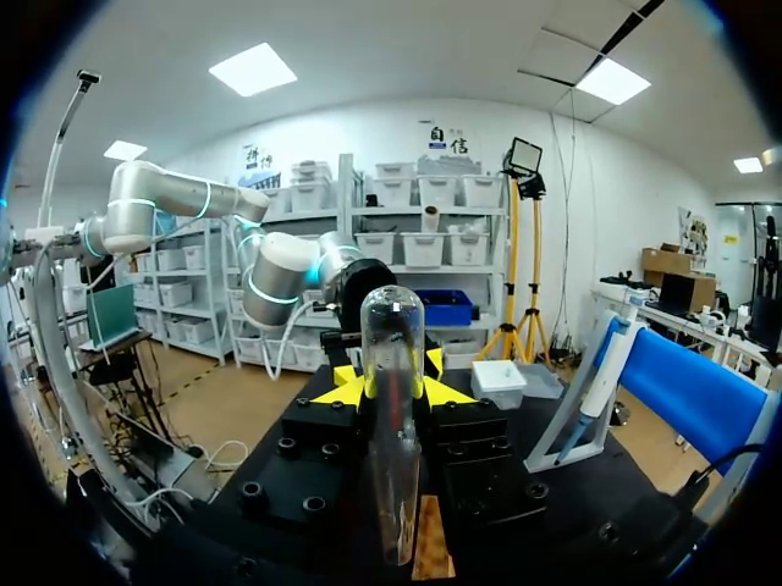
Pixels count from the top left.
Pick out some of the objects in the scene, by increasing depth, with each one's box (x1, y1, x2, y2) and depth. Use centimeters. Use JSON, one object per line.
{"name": "white storage bin", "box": [463, 175, 506, 208], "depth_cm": 166.8}
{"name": "white storage bin", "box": [402, 233, 446, 267], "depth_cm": 170.5}
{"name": "white storage bin", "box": [418, 176, 457, 209], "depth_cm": 173.3}
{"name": "white storage bin", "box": [448, 233, 489, 266], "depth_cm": 173.3}
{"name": "blue plastic bin", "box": [415, 289, 473, 326], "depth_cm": 175.8}
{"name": "white storage bin", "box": [376, 162, 415, 179], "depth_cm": 180.4}
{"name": "white storage bin", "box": [292, 160, 332, 184], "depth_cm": 181.0}
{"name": "white storage bin", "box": [373, 178, 413, 208], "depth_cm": 182.1}
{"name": "white storage bin", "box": [356, 232, 396, 265], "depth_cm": 182.4}
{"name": "white storage bin", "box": [290, 182, 329, 212], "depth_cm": 186.3}
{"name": "white storage bin", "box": [291, 344, 326, 371], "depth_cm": 194.8}
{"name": "white storage bin", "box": [227, 289, 244, 316], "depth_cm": 195.9}
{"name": "white storage bin", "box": [181, 320, 214, 344], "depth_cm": 218.0}

